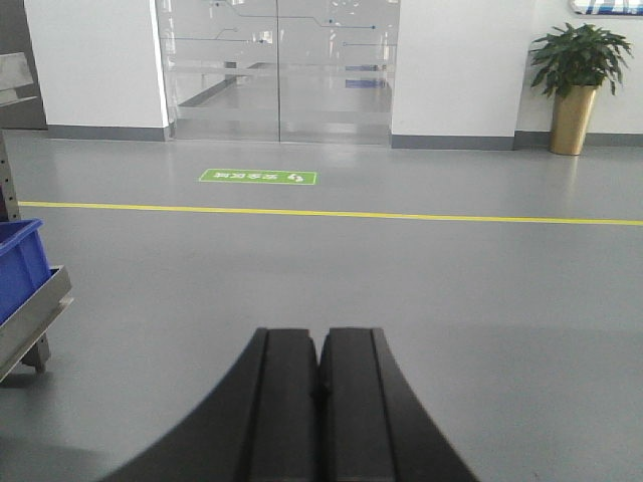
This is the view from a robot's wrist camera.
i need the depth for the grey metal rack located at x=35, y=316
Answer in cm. 120 centimetres.
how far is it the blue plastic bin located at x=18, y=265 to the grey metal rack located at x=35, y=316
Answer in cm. 13 centimetres.
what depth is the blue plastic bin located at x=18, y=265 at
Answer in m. 1.19 metres.
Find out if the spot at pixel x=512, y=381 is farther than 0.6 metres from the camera Yes.
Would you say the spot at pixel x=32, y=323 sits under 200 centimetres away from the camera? Yes.
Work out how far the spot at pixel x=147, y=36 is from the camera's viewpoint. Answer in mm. 3651 millimetres.
